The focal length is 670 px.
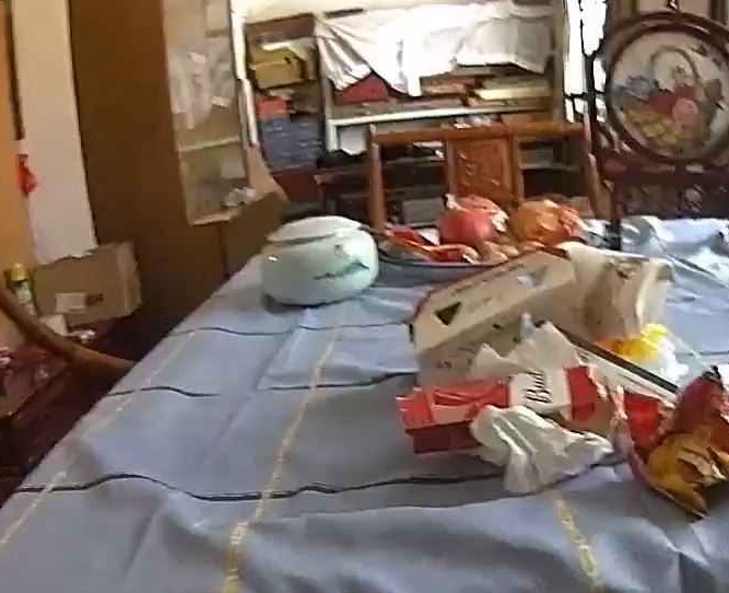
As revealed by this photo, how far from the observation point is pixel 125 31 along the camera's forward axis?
2521mm

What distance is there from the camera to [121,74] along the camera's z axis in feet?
8.434

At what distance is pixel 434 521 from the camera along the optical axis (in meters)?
0.297

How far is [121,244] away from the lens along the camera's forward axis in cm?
253.0

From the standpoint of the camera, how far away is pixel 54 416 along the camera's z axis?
77.75 inches

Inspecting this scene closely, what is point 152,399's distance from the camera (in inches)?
21.20

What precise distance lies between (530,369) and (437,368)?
0.085 metres

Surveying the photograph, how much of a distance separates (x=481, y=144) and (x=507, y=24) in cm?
417.3

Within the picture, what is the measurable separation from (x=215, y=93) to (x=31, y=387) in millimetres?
1953

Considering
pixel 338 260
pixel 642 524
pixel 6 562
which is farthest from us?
pixel 338 260

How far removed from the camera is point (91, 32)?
251.7 cm

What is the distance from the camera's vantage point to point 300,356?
0.611 m

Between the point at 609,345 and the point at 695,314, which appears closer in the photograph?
the point at 609,345

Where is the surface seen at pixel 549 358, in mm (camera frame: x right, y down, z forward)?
(111, 36, 394)

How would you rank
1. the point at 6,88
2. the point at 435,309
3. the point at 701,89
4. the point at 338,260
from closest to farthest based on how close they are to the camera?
the point at 435,309, the point at 338,260, the point at 701,89, the point at 6,88

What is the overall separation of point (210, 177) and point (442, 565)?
304.9 cm

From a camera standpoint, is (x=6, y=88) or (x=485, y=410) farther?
(x=6, y=88)

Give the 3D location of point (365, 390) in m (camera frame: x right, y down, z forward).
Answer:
(0.001, 0.071, 0.514)

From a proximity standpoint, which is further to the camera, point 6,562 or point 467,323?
point 467,323

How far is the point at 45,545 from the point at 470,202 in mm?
770

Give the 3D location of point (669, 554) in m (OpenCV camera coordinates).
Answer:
(0.130, 0.107, 0.252)

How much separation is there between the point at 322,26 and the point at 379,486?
18.124 ft

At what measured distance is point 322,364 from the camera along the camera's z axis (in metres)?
0.580
